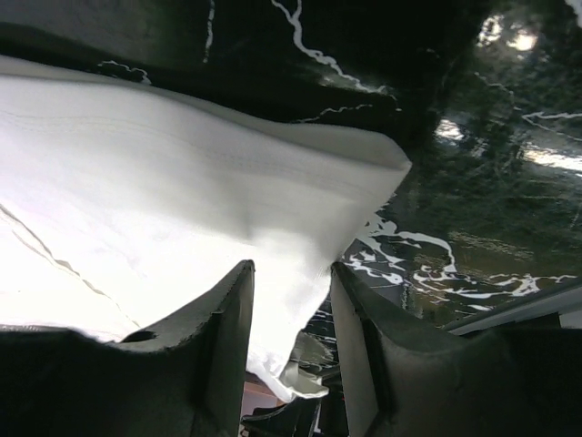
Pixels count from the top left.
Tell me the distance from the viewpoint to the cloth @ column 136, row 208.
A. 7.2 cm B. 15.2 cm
B
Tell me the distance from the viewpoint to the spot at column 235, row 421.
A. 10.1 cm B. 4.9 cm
A
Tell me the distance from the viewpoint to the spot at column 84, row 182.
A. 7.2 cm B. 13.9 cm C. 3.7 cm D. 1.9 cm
B
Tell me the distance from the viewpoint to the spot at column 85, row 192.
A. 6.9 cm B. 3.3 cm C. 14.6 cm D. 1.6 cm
C
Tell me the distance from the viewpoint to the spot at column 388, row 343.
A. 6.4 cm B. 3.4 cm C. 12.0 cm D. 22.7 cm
A
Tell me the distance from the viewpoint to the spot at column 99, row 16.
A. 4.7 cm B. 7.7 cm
B
